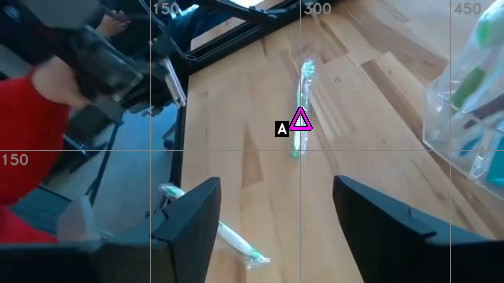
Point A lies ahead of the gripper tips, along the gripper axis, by 25 cm.
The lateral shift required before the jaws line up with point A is 5 cm right.
